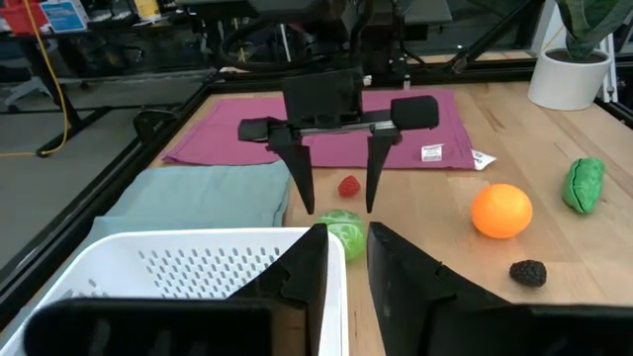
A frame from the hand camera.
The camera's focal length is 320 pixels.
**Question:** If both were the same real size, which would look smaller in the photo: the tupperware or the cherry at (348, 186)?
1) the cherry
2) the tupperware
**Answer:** 1

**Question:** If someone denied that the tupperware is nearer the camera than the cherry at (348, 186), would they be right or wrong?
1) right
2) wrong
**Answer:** 2

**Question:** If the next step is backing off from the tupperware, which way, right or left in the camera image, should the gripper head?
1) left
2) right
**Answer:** 2

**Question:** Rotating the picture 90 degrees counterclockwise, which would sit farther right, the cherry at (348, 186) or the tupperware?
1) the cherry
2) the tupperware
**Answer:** 2

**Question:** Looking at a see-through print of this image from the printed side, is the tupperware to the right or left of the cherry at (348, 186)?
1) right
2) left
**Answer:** 2

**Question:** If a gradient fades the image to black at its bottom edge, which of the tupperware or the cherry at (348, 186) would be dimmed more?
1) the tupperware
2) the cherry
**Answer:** 1

